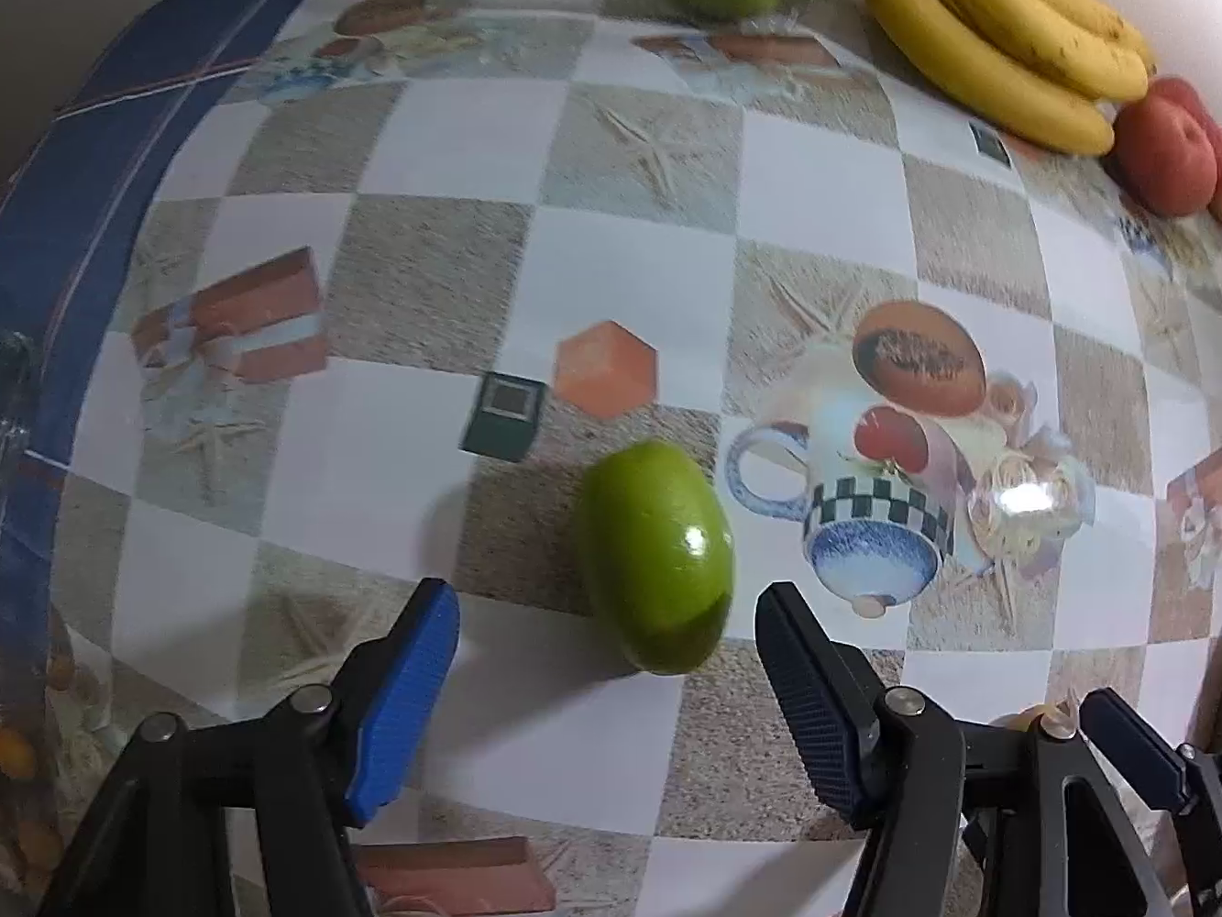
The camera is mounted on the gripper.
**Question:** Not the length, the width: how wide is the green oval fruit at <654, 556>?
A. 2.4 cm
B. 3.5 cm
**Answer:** B

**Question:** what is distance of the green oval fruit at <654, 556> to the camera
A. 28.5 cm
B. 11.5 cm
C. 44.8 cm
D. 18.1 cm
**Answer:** B

